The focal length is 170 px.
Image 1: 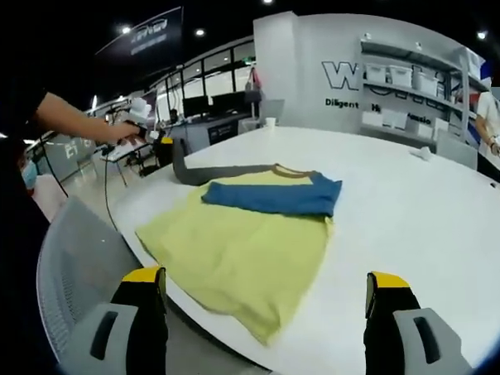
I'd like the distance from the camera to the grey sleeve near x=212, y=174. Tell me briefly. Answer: It's about 1.8 feet away.
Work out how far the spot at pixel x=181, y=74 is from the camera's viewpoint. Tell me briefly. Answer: About 13.8 feet from the camera.
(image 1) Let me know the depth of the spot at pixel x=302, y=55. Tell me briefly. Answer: 6.9 feet from the camera.
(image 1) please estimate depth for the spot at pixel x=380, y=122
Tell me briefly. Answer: Around 5.1 feet.
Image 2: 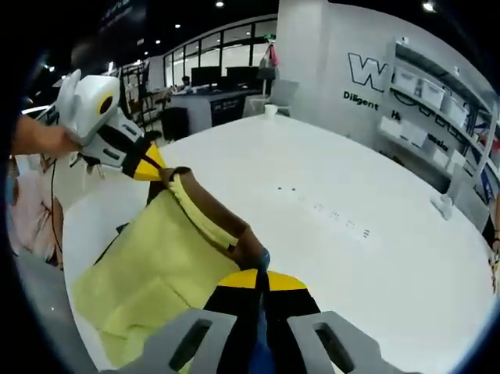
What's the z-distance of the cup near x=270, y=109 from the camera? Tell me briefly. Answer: About 2.5 feet.
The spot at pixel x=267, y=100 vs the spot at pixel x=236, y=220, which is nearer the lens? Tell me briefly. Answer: I'd say the spot at pixel x=236, y=220.
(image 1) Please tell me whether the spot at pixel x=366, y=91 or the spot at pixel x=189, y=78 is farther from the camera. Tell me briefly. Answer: the spot at pixel x=189, y=78
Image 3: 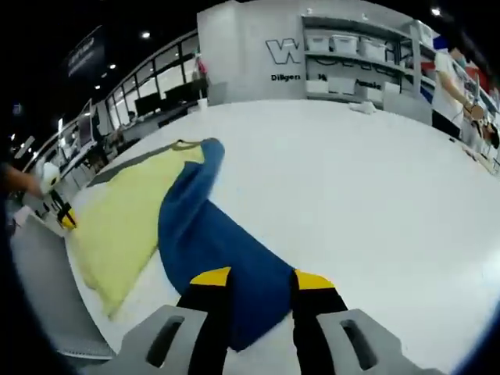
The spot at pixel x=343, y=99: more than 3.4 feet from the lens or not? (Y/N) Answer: Y
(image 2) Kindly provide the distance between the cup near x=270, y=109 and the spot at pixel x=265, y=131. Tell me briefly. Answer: About 0.6 feet, straight-line.
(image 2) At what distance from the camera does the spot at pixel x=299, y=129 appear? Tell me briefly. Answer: 2.5 feet from the camera.
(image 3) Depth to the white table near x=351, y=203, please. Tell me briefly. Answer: Estimated at 0.6 feet.
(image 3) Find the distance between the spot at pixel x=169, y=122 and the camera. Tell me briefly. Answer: Close to 6.4 feet.
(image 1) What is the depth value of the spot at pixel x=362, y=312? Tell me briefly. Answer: I'd say 0.5 feet.
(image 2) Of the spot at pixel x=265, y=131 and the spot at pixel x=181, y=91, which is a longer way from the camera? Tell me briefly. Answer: The spot at pixel x=181, y=91 is the farther one.
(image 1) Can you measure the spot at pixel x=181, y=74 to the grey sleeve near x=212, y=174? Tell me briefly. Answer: That's roughly 17.6 feet.
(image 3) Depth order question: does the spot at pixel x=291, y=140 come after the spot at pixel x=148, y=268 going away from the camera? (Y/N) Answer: Y
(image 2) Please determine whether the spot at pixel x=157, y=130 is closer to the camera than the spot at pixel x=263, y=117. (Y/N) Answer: N
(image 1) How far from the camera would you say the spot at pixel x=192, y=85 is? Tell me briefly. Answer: Approximately 13.9 feet.
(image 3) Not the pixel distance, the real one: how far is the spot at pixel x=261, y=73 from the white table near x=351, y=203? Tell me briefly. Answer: Roughly 9.0 feet in a straight line.
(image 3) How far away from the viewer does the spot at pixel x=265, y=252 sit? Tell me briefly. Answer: Depth: 0.5 feet.
